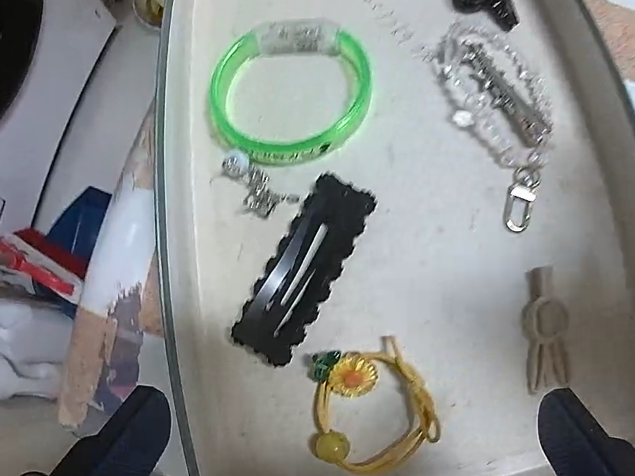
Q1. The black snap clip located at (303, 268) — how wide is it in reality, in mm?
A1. 27mm

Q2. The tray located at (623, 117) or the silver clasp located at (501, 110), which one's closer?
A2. the tray

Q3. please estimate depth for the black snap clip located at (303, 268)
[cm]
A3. 18.4cm

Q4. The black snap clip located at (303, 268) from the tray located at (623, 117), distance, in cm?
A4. 16.3cm

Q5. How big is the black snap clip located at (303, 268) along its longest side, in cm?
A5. 8.2cm

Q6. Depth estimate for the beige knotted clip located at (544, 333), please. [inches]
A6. 7.1in

